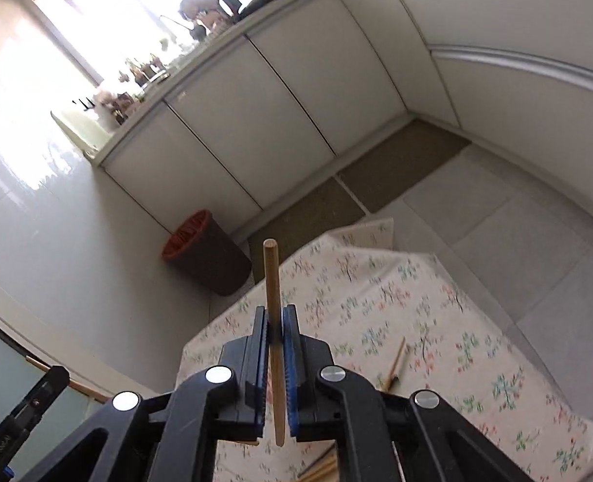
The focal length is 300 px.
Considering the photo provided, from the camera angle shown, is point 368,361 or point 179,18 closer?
point 368,361

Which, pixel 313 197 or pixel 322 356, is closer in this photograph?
pixel 322 356

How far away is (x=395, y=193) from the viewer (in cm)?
102.5

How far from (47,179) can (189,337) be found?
2.498 ft

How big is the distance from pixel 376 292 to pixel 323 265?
0.137 m

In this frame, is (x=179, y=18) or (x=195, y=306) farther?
(x=179, y=18)

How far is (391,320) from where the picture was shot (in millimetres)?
427

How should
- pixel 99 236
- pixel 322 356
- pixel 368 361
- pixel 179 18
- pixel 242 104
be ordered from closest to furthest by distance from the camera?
1. pixel 322 356
2. pixel 368 361
3. pixel 99 236
4. pixel 242 104
5. pixel 179 18

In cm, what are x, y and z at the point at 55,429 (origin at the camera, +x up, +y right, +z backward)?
(-33.2, -41.2, -31.3)

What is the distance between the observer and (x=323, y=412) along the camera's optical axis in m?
0.073

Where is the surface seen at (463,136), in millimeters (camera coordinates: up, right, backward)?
(396, 644, -971)

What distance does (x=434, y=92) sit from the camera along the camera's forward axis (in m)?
0.873

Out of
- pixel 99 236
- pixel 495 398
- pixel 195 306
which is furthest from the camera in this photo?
pixel 195 306

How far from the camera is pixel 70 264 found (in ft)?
2.233

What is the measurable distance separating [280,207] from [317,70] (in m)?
0.624

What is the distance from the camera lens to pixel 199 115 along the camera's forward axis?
1.041 metres

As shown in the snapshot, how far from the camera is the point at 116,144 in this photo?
1009 millimetres

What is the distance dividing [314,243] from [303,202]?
0.736 meters

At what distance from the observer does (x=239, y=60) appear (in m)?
0.957

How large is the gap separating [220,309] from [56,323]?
69.4 centimetres

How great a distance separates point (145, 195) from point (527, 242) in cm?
137.1

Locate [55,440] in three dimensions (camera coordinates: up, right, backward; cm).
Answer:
(-34.5, -40.5, -29.8)

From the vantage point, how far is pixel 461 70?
647 mm
